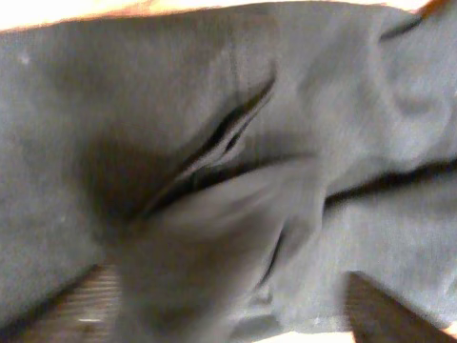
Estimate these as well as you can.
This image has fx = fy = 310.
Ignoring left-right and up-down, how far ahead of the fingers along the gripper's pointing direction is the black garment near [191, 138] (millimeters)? About 73 mm.
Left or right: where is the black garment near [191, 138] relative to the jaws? Left.
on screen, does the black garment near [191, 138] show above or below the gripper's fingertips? Above.
